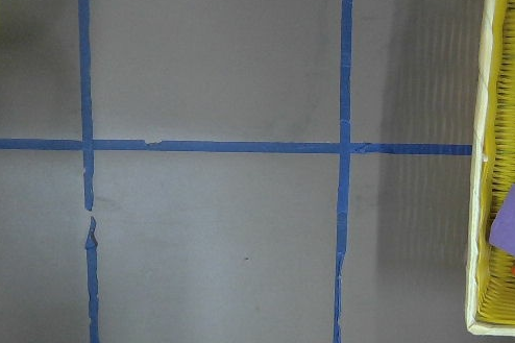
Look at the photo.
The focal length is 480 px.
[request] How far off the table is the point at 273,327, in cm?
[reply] Its height is 0.0 cm.
